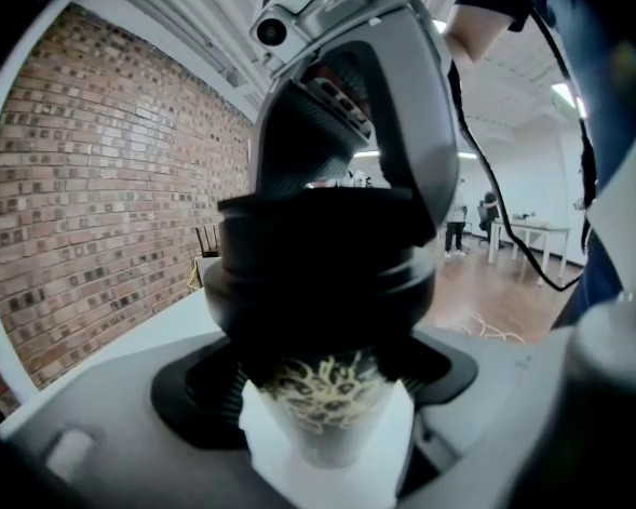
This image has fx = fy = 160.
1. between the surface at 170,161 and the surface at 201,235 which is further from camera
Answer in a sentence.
My answer is the surface at 201,235.
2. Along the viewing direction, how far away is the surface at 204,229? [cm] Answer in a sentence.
It's roughly 111.6 centimeters from the lens.
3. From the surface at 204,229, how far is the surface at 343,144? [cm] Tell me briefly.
135.8 centimeters or so.
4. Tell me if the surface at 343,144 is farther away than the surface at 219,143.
no
